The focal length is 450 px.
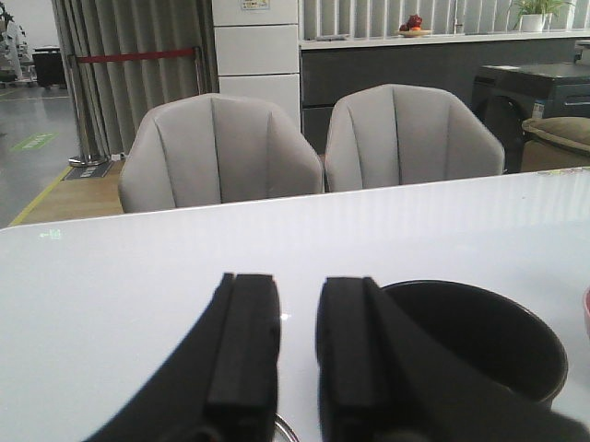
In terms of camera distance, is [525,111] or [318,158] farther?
[525,111]

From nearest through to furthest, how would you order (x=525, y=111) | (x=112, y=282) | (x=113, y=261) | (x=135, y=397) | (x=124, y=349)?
(x=135, y=397) → (x=124, y=349) → (x=112, y=282) → (x=113, y=261) → (x=525, y=111)

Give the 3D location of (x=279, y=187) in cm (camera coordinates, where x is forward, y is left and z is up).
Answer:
(118.0, 4.2, 3.4)

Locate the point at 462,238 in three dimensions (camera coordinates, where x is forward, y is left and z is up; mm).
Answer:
(741, -272, -63)

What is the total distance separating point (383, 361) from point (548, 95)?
7.087 feet

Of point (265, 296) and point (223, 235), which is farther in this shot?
point (223, 235)

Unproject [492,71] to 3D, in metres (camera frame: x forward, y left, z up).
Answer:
(2.315, -1.000, 0.657)

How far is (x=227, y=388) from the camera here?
0.243ft

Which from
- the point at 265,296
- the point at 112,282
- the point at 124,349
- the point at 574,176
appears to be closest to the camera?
the point at 265,296

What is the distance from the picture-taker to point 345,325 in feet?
0.315

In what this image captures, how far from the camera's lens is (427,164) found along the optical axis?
4.176 feet

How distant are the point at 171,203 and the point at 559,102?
1682 millimetres

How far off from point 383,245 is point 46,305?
0.493m

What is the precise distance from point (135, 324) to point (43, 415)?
14.3 cm

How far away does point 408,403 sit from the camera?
0.071m

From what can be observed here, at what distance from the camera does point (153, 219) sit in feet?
2.805

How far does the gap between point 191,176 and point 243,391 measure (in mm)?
1131

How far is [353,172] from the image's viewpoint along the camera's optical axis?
3.981 feet

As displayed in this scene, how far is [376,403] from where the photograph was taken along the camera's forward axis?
7.8 cm

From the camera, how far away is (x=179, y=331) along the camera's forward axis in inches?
21.36

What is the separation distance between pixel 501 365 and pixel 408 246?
0.313 m

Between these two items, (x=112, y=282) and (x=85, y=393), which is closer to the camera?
(x=85, y=393)

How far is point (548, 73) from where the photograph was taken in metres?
2.011
